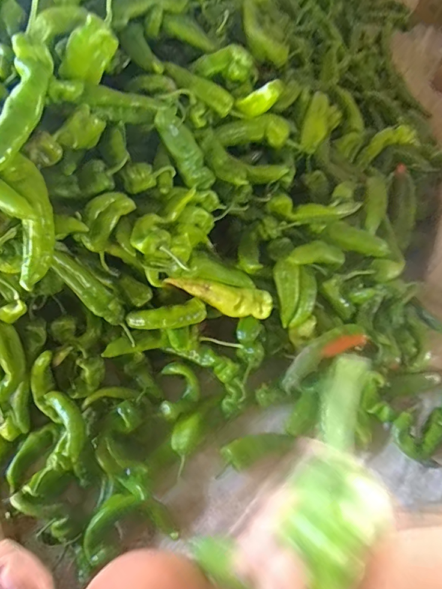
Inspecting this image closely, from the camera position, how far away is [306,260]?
72.7 cm

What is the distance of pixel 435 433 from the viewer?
2.375 feet

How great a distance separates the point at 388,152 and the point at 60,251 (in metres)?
0.834

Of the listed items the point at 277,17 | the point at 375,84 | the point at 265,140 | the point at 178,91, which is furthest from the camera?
the point at 375,84

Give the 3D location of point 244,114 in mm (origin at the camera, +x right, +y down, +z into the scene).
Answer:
(43, -322, 732)

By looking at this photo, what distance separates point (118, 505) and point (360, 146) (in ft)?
2.901

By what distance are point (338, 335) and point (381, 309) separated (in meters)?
0.164

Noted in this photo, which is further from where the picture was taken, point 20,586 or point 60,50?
point 60,50

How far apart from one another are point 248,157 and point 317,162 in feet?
0.548

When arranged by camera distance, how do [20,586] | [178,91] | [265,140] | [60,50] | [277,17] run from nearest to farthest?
[20,586] < [60,50] < [178,91] < [265,140] < [277,17]

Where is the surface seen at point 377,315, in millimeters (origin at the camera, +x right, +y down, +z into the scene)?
(321, 44, 839)

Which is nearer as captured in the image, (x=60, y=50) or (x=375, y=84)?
(x=60, y=50)

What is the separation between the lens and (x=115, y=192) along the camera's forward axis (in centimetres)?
64.1

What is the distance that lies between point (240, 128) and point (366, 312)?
0.438 metres

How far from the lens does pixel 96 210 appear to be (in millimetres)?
602

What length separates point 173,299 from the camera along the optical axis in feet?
2.411

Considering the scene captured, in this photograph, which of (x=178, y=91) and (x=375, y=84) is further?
(x=375, y=84)

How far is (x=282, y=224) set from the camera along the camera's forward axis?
769 millimetres

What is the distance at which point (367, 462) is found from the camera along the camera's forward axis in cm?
72.6

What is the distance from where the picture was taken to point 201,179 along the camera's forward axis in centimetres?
71.0

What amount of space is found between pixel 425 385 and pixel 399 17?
1.423 meters

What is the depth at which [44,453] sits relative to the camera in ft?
2.347

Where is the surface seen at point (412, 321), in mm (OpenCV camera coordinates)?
(394, 56, 839)
